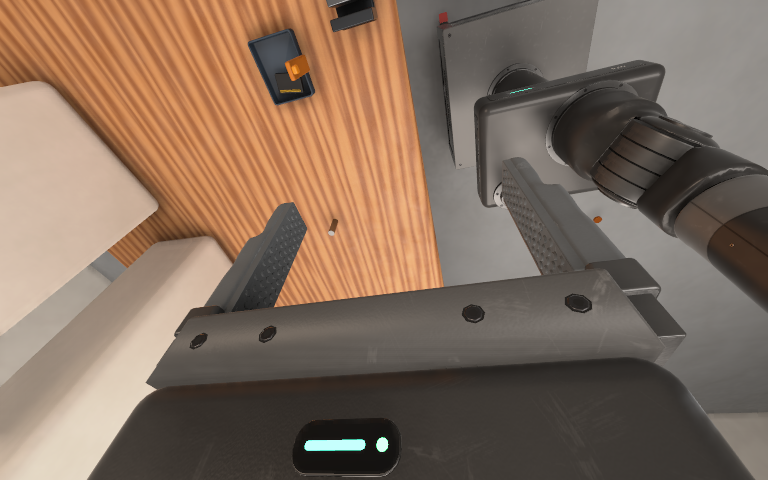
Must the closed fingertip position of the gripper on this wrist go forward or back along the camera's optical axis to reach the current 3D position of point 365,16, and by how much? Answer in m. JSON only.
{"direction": "forward", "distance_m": 0.224}

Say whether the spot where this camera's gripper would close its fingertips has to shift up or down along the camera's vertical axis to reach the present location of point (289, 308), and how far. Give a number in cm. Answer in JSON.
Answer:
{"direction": "down", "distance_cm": 4.1}

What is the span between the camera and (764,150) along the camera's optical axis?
4.498ft

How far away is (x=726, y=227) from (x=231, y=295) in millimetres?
460

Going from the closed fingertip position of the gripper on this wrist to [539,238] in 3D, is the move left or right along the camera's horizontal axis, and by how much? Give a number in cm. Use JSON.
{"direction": "right", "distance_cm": 5.0}

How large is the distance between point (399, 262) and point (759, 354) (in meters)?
3.73

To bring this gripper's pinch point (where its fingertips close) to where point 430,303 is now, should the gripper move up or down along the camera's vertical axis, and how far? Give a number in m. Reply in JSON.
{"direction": "down", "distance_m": 0.038}

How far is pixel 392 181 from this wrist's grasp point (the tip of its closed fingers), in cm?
51.7

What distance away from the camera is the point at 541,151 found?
622 millimetres

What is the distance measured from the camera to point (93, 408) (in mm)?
478

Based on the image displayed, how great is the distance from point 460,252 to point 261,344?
6.288ft

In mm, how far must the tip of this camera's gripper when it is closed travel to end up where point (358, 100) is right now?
473

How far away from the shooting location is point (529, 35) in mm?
905

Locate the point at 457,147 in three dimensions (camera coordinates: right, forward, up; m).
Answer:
(0.301, 1.150, 0.379)

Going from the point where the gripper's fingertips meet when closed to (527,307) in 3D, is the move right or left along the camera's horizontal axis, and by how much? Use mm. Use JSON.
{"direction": "right", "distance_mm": 25}

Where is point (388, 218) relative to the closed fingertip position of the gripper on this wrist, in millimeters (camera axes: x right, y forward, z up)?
(6, 572, 33)

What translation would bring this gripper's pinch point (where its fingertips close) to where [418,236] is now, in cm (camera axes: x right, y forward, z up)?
(8.7, 60.3, -1.3)

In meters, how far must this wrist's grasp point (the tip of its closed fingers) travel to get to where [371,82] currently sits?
0.47

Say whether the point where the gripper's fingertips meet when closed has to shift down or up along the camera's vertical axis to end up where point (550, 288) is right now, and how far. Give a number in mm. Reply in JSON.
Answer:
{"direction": "down", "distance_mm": 33}

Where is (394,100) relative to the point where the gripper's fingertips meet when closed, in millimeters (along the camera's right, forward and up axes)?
(15, 393, 249)
